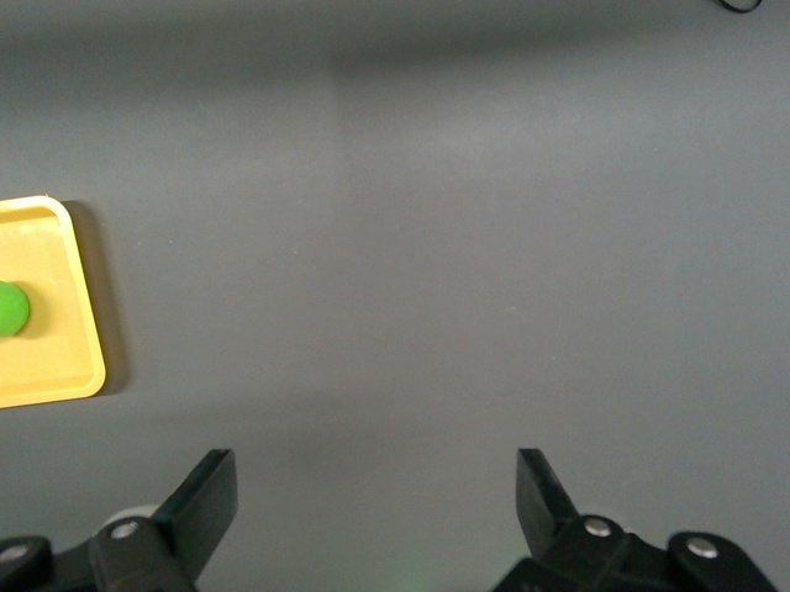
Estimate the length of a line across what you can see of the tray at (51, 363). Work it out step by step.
Actual size ≈ 26.9 cm
Edges: (53, 199), (53, 400)
Apparent size = 400 - 199 = 201 px
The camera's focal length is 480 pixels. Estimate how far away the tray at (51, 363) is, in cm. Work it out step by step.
Depth = focal length · actual size / apparent size = 480 · 26.9 / 201 = 64.2 cm
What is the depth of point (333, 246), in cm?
62.0
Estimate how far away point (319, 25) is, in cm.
58.2
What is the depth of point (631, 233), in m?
0.606
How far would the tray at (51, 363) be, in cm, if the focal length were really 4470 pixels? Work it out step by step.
Depth = focal length · actual size / apparent size = 4470 · 26.9 / 201 = 598.2 cm
